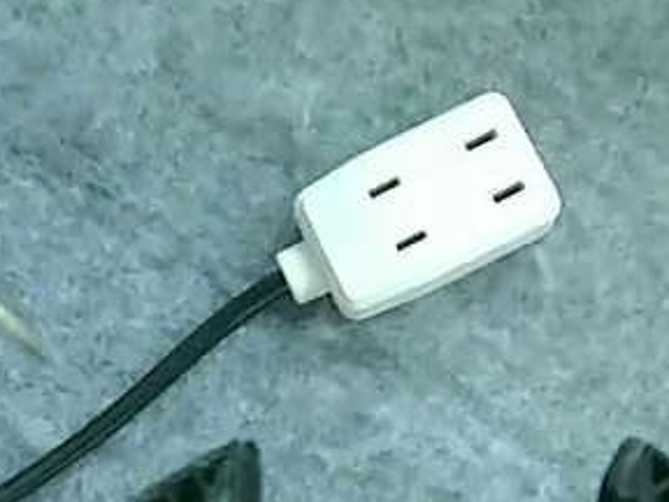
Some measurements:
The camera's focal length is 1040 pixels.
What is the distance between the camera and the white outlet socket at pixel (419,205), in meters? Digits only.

0.213

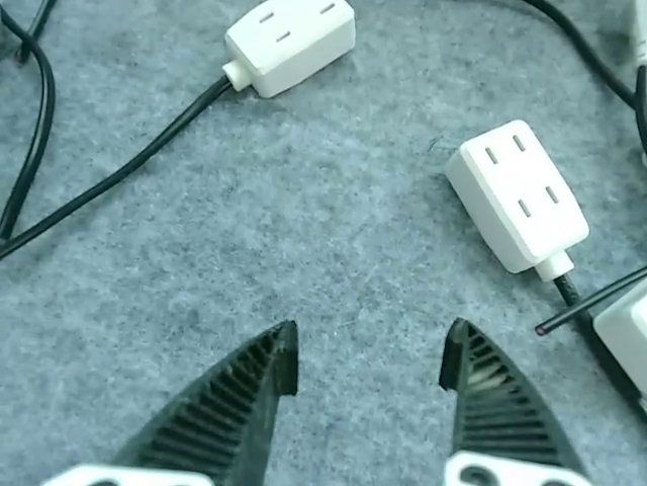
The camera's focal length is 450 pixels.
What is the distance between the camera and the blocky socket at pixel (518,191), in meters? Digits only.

0.161

